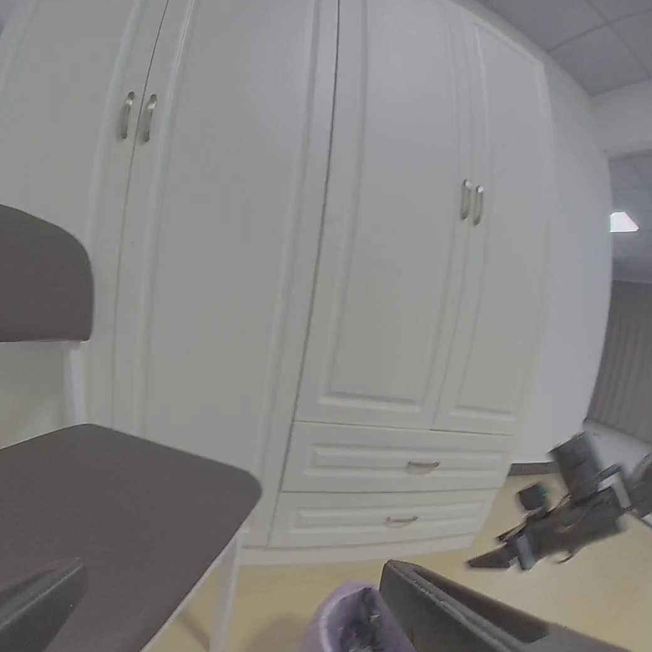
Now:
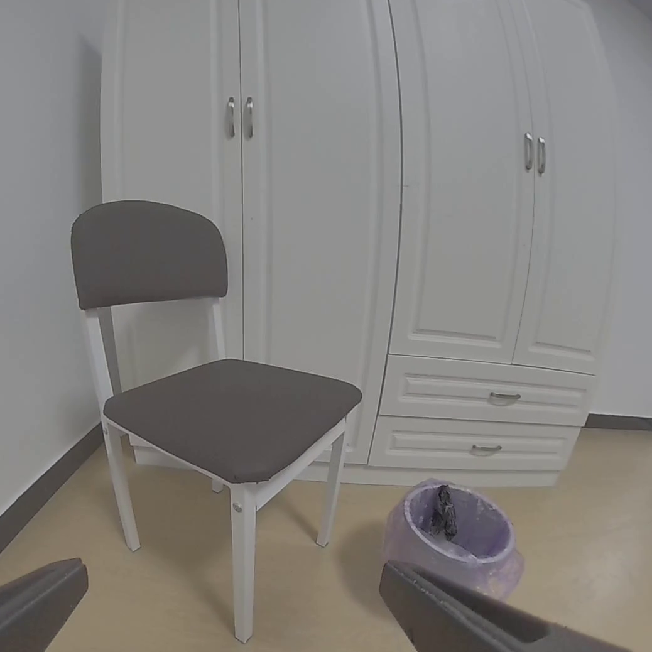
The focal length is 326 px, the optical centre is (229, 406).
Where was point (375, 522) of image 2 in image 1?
[282, 618]
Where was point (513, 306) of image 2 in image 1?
[436, 366]
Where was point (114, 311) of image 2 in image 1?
out of view
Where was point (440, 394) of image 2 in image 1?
[352, 465]
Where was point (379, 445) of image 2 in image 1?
[281, 523]
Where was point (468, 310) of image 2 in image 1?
[387, 370]
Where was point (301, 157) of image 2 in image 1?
[206, 173]
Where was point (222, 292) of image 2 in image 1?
[83, 335]
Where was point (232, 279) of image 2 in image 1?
[100, 318]
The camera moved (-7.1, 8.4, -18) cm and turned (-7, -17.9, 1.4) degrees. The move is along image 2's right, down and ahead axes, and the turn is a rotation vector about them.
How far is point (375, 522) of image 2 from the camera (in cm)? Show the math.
In image 1: (282, 618)
Lens distortion: too large to triangulate
Estimated depth ≈ 86.0 cm
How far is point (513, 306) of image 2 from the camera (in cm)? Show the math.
In image 1: (436, 366)
Lens distortion: too large to triangulate
Estimated depth ≈ 70.1 cm
